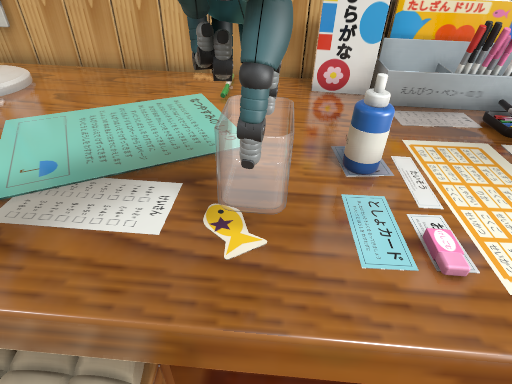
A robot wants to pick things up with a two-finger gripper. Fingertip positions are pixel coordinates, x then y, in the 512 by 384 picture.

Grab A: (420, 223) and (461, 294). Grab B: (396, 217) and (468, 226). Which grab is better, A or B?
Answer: A

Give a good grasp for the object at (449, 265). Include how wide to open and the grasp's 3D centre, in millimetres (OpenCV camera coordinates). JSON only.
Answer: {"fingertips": [[418, 252], [470, 256]], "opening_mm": 45, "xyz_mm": [168, 56, 286]}

